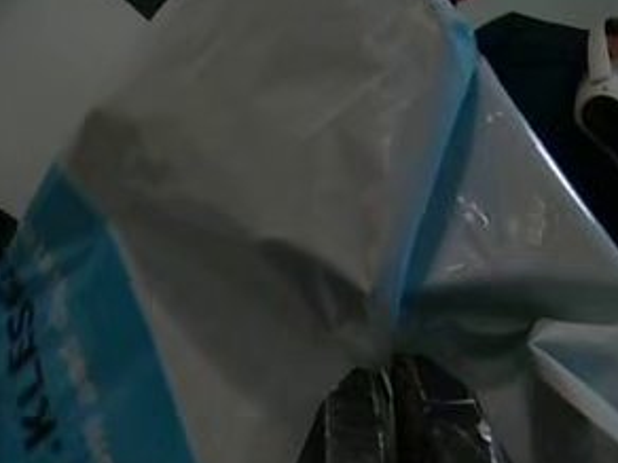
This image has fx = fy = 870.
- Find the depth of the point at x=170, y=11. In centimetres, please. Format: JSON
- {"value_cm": 16}
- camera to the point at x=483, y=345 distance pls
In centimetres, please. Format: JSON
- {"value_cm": 12}
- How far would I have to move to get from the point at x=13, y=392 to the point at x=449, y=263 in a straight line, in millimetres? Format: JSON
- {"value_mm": 88}
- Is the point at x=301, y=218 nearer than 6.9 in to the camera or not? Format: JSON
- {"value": true}
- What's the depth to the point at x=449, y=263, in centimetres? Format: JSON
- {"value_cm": 12}
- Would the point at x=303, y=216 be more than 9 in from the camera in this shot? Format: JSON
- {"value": false}
